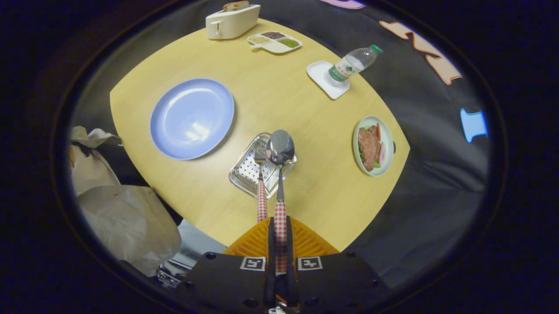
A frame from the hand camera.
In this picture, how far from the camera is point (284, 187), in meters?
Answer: about 0.340 meters
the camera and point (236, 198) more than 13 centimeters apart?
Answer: yes
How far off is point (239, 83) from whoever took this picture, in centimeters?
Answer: about 30.0 centimeters
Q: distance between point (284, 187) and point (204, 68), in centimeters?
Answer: about 44.5 centimeters
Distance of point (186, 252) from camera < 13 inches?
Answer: no
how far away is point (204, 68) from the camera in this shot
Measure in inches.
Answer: about 10.6 inches
